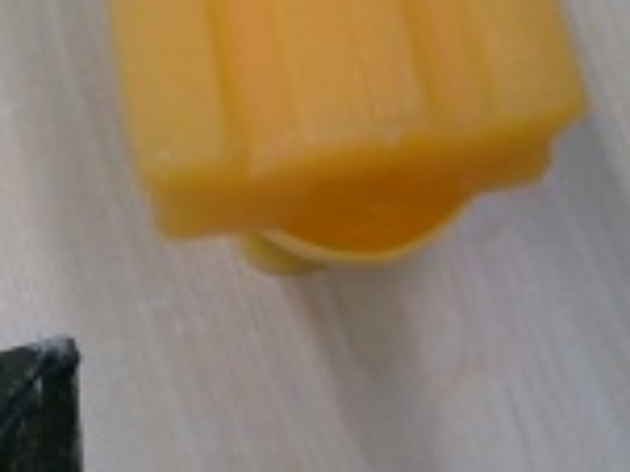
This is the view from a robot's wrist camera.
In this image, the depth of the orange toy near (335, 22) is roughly 145 millimeters.
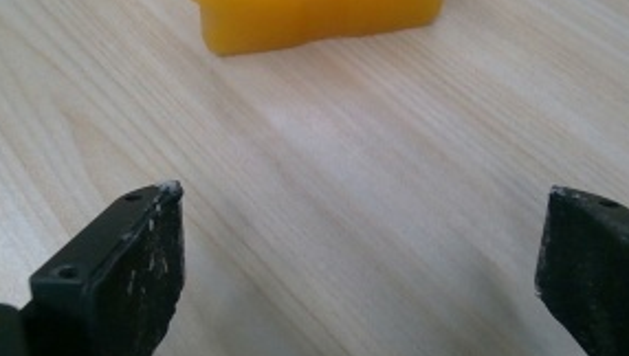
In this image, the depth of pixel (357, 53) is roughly 145 millimeters.
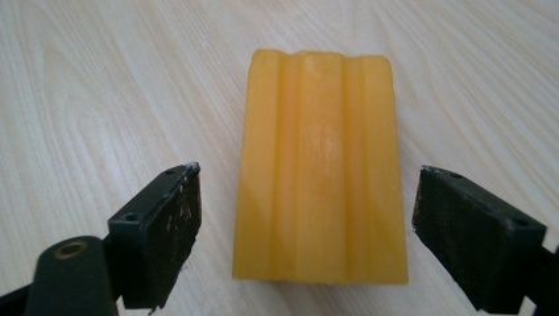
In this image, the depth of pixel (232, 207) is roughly 153 millimeters.
